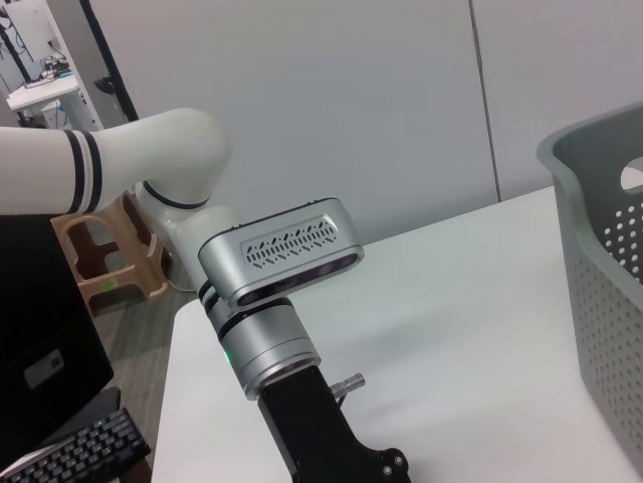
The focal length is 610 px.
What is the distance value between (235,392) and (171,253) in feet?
6.590

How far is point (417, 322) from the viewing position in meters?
0.582

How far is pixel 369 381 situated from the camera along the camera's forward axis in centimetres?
53.0

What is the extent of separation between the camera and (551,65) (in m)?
0.684

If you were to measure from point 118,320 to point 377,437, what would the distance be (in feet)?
6.025

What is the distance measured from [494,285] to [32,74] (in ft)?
11.295

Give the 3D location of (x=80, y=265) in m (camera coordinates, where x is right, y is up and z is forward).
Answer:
(-0.933, -0.075, 2.322)

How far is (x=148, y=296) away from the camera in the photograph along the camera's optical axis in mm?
2206

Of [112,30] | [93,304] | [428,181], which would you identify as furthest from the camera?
[93,304]

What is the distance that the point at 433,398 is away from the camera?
492 millimetres

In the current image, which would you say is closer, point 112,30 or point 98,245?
point 112,30

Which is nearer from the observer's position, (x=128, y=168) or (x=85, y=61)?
(x=128, y=168)

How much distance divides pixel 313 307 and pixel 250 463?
204mm

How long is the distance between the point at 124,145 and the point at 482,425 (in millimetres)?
326

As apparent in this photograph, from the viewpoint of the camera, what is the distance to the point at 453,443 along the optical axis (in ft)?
1.472

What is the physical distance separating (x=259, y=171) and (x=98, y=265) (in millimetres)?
1827

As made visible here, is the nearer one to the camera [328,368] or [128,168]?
[128,168]

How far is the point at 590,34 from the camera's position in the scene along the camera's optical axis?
0.671 m

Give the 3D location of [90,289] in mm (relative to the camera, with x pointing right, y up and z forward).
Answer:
(-838, -156, 2172)

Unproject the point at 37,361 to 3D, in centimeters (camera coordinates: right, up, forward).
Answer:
(-34.0, -13.7, 72.2)

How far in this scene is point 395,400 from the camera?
19.74 inches

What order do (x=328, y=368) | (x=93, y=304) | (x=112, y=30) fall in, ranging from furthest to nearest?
1. (x=93, y=304)
2. (x=112, y=30)
3. (x=328, y=368)

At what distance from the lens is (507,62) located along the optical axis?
680 millimetres
